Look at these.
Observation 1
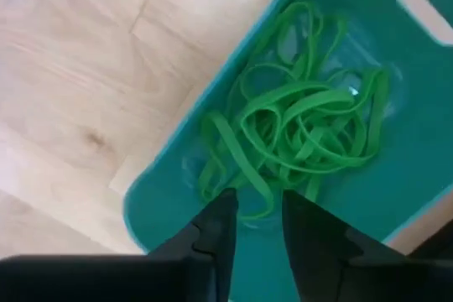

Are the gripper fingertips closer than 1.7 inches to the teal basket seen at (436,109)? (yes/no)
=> No.
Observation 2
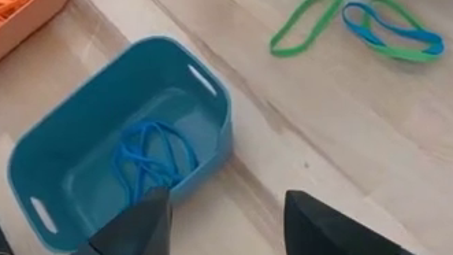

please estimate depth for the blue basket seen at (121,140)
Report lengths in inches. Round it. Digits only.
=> 14
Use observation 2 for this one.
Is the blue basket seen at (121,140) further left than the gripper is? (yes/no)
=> Yes.
